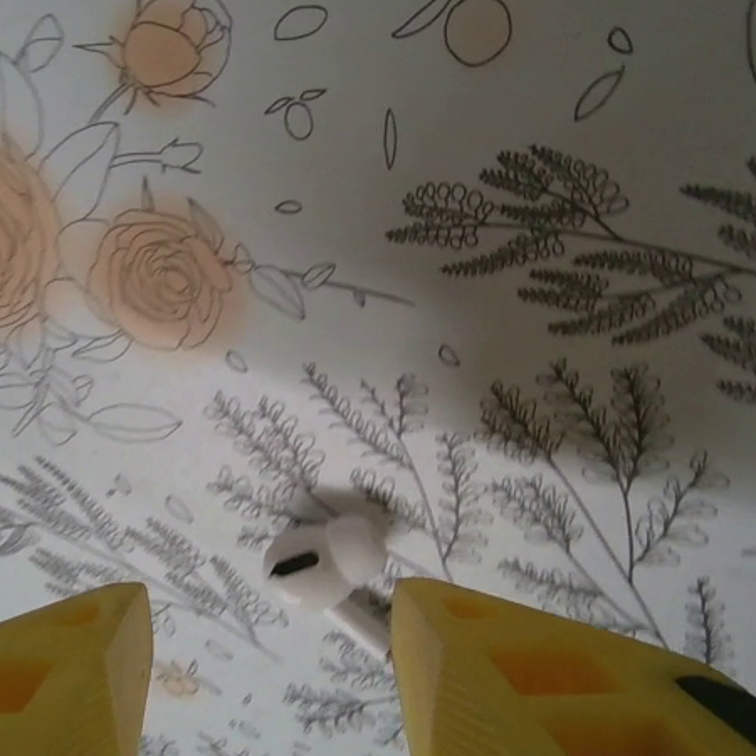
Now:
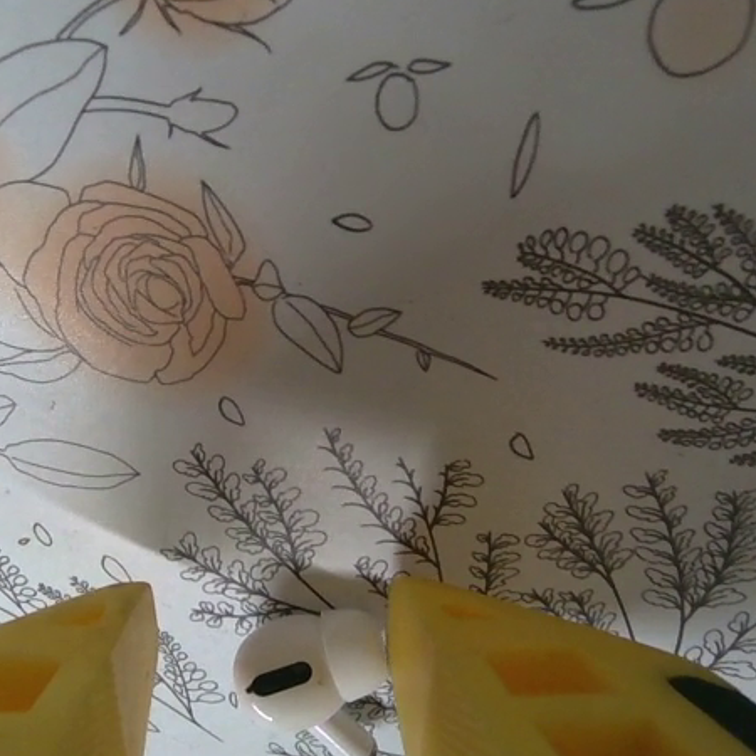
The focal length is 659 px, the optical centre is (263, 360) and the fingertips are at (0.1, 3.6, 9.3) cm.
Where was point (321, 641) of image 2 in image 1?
[326, 535]
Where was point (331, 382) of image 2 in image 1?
[300, 327]
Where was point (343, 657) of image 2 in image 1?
[346, 549]
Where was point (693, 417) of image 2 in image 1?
[570, 310]
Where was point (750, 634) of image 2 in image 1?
[685, 498]
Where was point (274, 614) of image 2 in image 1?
[296, 528]
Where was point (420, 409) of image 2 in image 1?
[367, 338]
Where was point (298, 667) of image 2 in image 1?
[308, 555]
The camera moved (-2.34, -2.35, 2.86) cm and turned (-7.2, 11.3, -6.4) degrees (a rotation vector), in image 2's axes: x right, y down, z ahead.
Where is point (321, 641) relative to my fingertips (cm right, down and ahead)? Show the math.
Same point in image 1: (326, 535)
Lens distortion: small
Without the rotation = (326, 535) rotated by (7.2, -11.3, 6.4) degrees = (181, 448)
Disparity in y = 448 − 641 = -193 px
Pixels from centre = 448 − 360 = 88 px
Depth = (focal length × move down − pixels from centre × move ahead) ÷ disparity = (659 × (-2.35) − 88 × 2.86) ÷ (-193) = (-1548.65 − 251.68) ÷ (-193) = -1800.33 ÷ (-193) = 9.3 cm
Right of the camera = (x − centre x) × depth ÷ focal length = (321 − 263) × 9.3 ÷ 659 = 0.8 cm
Down from the camera = (y − centre y) × depth ÷ focal length = (641 − 360) × 9.3 ÷ 659 = 4.0 cm
Offset = (right, down, depth) − fingertips = (0.8, 4.0, 9.3) − (0.1, 3.6, 9.3) = (0.7, 0.4, 0.0) cm
Would closing now pinch that exact spot? yes
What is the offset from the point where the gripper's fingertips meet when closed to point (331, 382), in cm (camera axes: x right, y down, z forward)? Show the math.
Same point in image 1: (300, 327)
Lens distortion: small
Without the rotation = (300, 327) rotated by (7.2, -11.3, 6.4) degrees = (177, 239)
Disparity in x = 177 − 331 = -154 px
Pixels from centre = 177 − 263 = -86 px
Depth = (focal length × move right − pixels from centre × move ahead) ÷ disparity = (659 × (-2.34) − (-86) × 2.86) ÷ (-154) = (-1542.06 − (-245.96)) ÷ (-154) = -1296.1 ÷ (-154) = 8.4 cm
Right of the camera = (x − centre x) × depth ÷ focal length = (331 − 263) × 8.4 ÷ 659 = 0.9 cm
Down from the camera = (y − centre y) × depth ÷ focal length = (382 − 360) × 8.4 ÷ 659 = 0.3 cm
Offset = (right, down, depth) − fingertips = (0.9, 0.3, 8.4) − (0.1, 3.6, 9.3) = (0.8, -3.3, -0.9) cm
Would closing now pinch that exact spot? no
